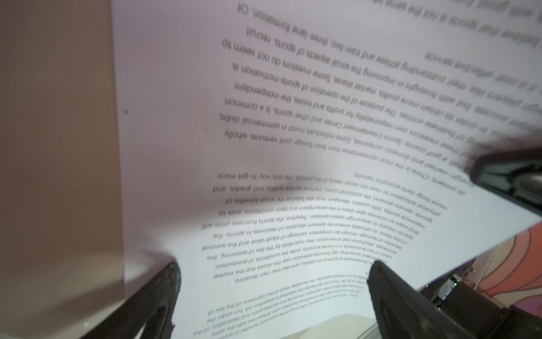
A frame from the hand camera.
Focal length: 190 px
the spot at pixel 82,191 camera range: 7cm
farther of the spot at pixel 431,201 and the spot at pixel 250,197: the spot at pixel 431,201
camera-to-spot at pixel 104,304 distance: 9cm
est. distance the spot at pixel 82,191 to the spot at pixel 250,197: 7cm
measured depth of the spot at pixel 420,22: 9cm
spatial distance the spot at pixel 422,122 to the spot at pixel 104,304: 19cm
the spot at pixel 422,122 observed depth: 11cm
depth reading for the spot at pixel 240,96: 8cm
